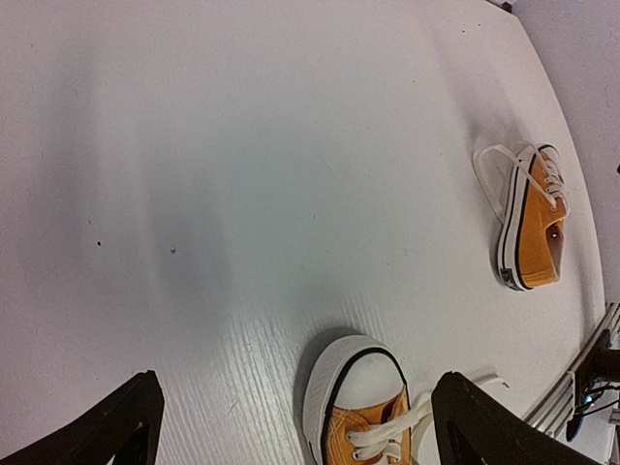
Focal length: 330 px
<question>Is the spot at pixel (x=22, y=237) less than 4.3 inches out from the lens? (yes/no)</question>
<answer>No.</answer>
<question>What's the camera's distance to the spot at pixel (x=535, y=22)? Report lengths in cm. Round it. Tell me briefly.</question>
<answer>In camera coordinates, the spot at pixel (x=535, y=22) has a depth of 54 centimetres.</answer>
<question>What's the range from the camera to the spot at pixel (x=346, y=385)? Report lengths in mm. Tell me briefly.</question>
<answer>In this image, the depth of the spot at pixel (x=346, y=385) is roughly 204 millimetres.</answer>
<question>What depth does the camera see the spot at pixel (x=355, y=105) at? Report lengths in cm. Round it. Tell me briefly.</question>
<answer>The z-distance from the camera to the spot at pixel (x=355, y=105) is 29 centimetres.</answer>
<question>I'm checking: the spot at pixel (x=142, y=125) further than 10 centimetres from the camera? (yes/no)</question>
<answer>Yes.</answer>
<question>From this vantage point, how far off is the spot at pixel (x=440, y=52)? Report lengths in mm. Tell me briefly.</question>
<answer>The estimated depth of the spot at pixel (x=440, y=52) from the camera is 371 millimetres.</answer>
